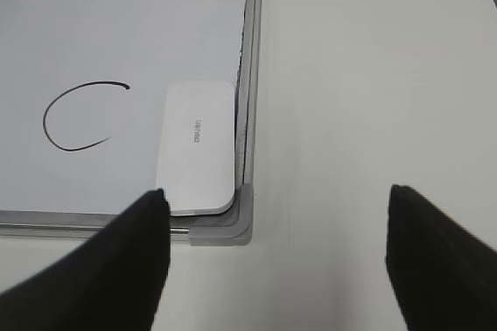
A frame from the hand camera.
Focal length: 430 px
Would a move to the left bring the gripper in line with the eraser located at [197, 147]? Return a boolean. true
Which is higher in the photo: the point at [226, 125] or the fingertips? the point at [226, 125]
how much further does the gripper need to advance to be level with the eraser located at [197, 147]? about 21.6 centimeters
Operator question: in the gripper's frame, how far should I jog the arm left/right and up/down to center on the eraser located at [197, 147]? left 6.2 centimeters; down 8.7 centimeters
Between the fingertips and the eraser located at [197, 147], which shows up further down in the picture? the fingertips
